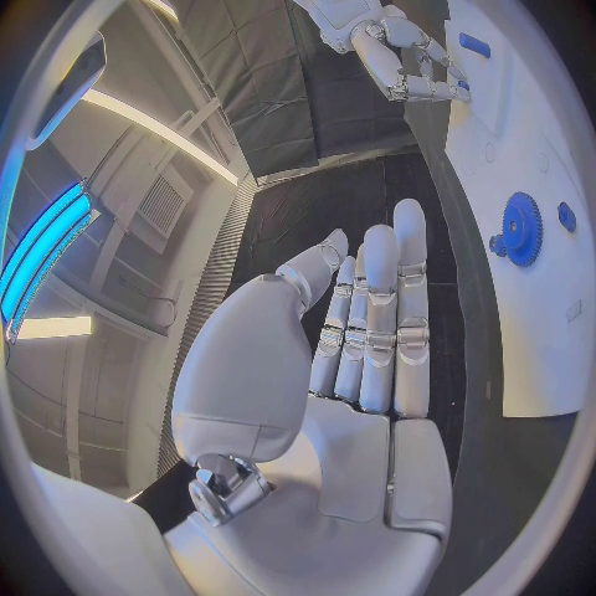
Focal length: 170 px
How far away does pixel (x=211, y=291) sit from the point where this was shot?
Around 1.23 m.
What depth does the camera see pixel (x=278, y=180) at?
Roughly 1.40 m from the viewpoint.
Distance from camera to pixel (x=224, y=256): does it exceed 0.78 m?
yep
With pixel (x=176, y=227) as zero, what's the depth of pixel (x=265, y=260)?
Roughly -0.52 m.
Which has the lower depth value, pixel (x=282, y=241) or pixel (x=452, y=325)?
Pixel (x=452, y=325) is in front.
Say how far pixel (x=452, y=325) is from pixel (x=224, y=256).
I'd say 1.56 m.
